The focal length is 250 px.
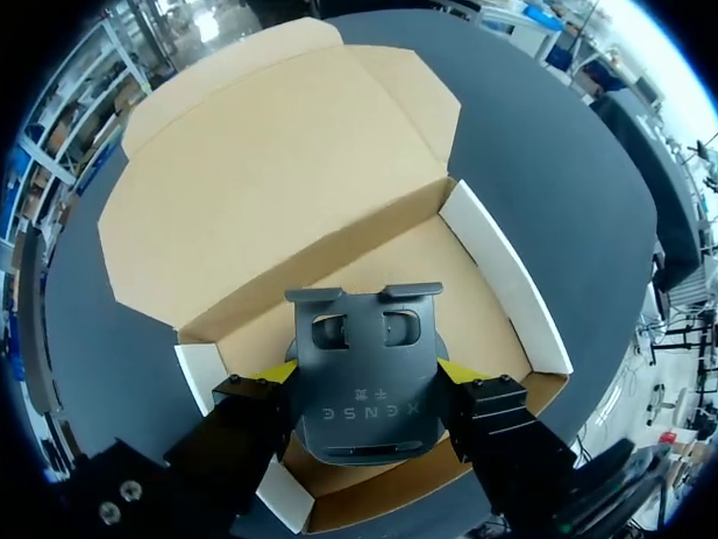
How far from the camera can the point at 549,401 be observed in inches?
3.79

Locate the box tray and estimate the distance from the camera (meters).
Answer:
(475, 281), 0.156 meters

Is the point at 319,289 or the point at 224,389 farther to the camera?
the point at 319,289

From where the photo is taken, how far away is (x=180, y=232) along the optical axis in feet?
0.385

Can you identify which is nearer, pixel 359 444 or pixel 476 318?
pixel 359 444

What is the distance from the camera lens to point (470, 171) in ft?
0.595

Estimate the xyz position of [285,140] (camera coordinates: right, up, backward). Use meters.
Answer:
(-0.044, 0.077, -0.126)

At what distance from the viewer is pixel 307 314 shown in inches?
4.05

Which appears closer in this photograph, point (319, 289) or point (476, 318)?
point (319, 289)

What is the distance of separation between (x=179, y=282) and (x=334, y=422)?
116 mm

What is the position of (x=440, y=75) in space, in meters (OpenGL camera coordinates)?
(0.098, 0.245, -0.222)

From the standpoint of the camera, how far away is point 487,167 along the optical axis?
0.183 meters

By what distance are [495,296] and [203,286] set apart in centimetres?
18.8

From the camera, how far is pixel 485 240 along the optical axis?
0.138 metres

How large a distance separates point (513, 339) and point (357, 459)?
0.130m

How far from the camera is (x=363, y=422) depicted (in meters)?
0.092

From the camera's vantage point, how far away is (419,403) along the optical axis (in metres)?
0.094

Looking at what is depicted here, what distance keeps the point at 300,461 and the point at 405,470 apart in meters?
0.073
